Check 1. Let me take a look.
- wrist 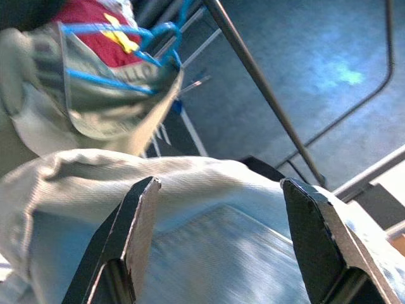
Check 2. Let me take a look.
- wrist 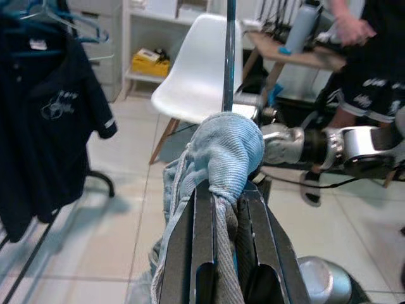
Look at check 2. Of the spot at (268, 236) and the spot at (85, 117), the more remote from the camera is the spot at (85, 117).
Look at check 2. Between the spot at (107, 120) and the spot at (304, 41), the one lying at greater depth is the spot at (304, 41).
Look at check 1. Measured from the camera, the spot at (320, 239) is 7.9 cm away.
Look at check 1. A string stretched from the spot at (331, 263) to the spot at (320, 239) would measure 0.9 cm.
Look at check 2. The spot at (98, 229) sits 105.8 cm from the camera.
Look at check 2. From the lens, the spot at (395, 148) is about 31.1 cm away.
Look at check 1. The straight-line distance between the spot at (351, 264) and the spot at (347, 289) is 0.8 cm.
